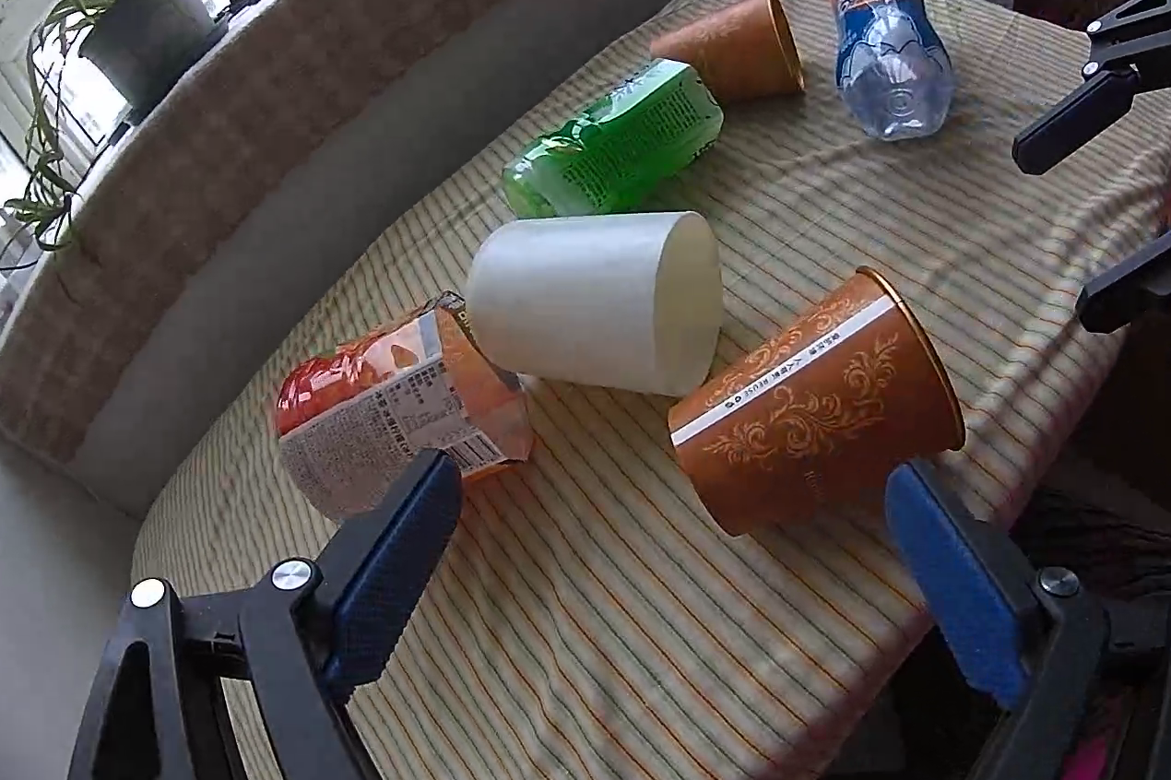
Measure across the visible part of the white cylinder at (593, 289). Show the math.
Actual span ≈ 6.7 cm
Edges: (592, 216), (595, 384)
Span in pixels = √((595 − 592)² + (384 − 216)²) = 168 px
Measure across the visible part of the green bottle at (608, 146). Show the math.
Actual span ≈ 5.9 cm
Edges: (584, 109), (643, 199)
Span in pixels = √((643 − 584)² + (199 − 109)²) = 108 px
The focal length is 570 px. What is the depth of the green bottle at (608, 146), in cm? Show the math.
Depth = focal length × actual span ÷ span in pixels = 570 × 5.9 ÷ 108 = 31.1 cm
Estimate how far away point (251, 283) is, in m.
0.416
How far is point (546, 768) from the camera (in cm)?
16.3
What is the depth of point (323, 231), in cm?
44.8
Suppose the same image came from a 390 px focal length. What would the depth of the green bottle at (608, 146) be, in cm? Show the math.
Depth = focal length × actual span ÷ span in pixels = 390 × 5.9 ÷ 108 = 21.3 cm
